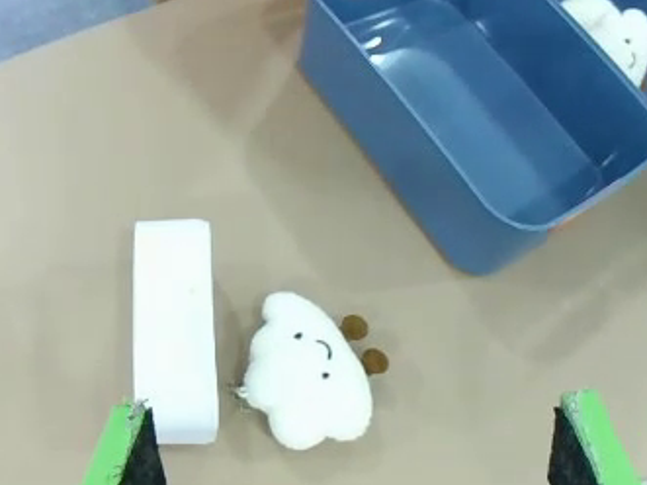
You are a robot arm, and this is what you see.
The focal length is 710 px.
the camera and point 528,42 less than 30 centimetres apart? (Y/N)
N
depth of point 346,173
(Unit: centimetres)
56.4 centimetres
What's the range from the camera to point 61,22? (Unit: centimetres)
170.3 centimetres
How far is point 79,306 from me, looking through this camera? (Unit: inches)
18.7 inches
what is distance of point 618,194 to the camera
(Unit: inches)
24.1 inches
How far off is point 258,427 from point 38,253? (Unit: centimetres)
20.0 centimetres
